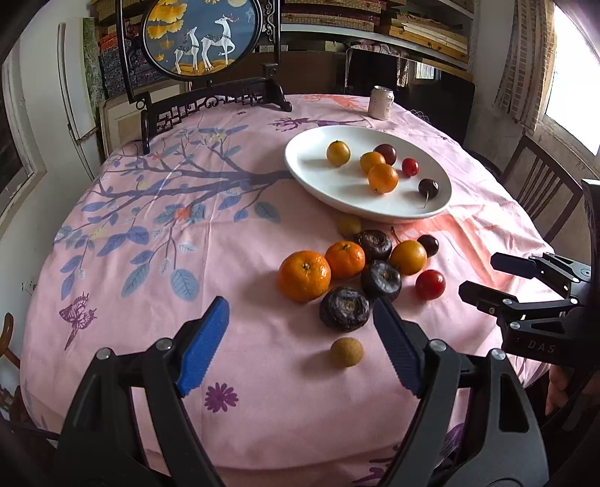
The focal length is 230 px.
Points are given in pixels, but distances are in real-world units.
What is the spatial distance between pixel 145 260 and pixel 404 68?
2.984 m

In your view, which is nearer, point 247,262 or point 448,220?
point 247,262

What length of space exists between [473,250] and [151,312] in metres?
0.379

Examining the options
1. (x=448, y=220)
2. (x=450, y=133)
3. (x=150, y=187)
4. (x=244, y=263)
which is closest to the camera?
(x=244, y=263)

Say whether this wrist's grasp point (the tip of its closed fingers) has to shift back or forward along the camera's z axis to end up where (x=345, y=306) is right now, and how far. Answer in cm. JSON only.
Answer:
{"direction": "forward", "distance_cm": 4.5}

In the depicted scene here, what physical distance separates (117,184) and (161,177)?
0.353 feet

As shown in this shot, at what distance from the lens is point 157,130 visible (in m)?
0.445

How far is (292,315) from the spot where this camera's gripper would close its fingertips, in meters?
0.066

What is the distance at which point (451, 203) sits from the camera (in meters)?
0.301

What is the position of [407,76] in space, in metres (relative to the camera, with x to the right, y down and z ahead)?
(1.261, -1.898, 2.004)

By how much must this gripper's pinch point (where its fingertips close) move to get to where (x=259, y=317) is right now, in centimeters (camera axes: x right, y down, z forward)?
(-3.4, 3.3, 5.5)

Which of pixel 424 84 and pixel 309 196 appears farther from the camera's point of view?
pixel 424 84

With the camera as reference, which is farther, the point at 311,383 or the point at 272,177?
the point at 272,177

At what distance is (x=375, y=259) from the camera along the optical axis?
21.5 cm

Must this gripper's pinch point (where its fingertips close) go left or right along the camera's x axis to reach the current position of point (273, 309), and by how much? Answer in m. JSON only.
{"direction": "left", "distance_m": 0.022}

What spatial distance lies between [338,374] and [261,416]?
67mm

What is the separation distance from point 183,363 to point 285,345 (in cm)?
11.9

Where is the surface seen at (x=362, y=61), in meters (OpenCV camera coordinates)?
(0.804, -2.276, 2.264)

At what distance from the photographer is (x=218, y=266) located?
21.8cm

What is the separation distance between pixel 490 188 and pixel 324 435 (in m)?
0.484

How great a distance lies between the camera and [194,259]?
0.222 m

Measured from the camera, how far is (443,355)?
2.39 inches

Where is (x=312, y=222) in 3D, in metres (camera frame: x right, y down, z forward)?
(0.014, -0.018, 0.264)

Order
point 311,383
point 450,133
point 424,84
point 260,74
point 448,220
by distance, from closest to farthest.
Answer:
point 311,383
point 448,220
point 260,74
point 450,133
point 424,84

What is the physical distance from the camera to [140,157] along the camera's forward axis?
1.289ft

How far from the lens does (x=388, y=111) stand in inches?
20.55

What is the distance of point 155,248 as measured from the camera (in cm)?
22.8
